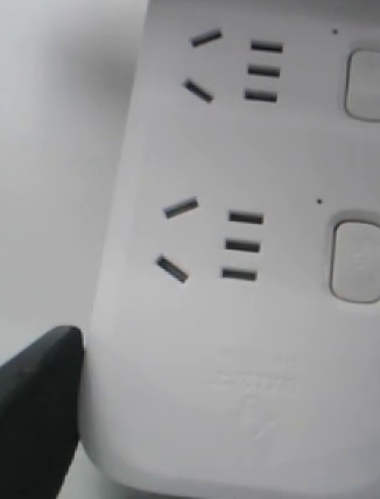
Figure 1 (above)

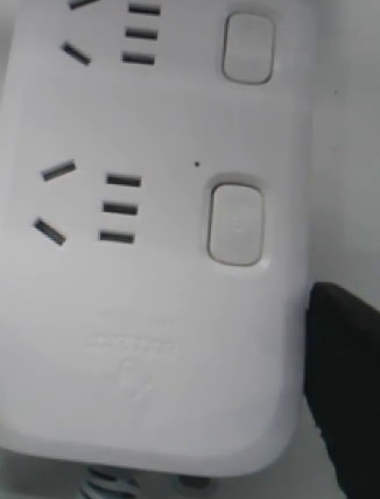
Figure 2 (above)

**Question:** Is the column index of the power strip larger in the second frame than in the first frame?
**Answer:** No

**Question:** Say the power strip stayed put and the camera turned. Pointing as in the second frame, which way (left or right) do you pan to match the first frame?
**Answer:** Left

